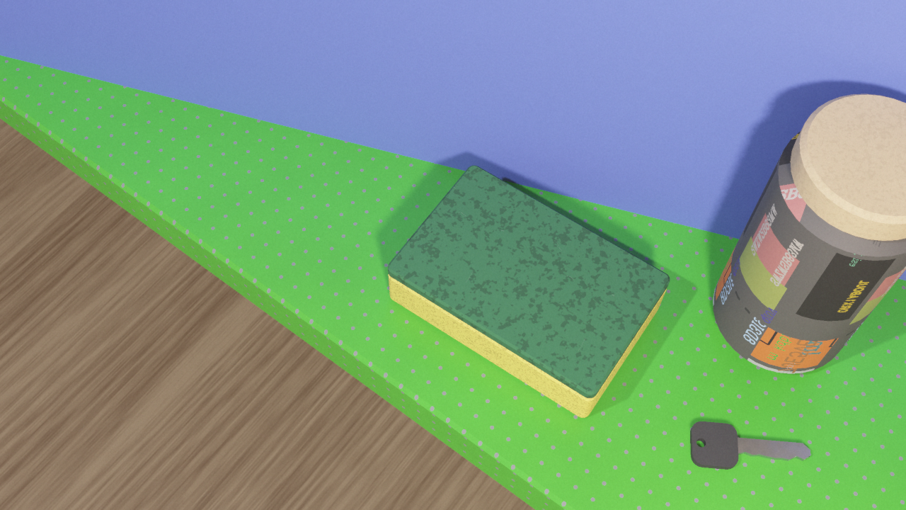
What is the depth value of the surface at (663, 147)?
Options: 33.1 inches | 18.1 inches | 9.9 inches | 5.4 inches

18.1 inches

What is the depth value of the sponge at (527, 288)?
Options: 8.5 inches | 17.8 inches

17.8 inches

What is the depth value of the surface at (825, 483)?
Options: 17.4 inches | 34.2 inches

17.4 inches

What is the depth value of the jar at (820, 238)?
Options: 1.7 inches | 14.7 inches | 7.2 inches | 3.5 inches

14.7 inches

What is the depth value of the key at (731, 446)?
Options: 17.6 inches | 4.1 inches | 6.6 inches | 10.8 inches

17.6 inches

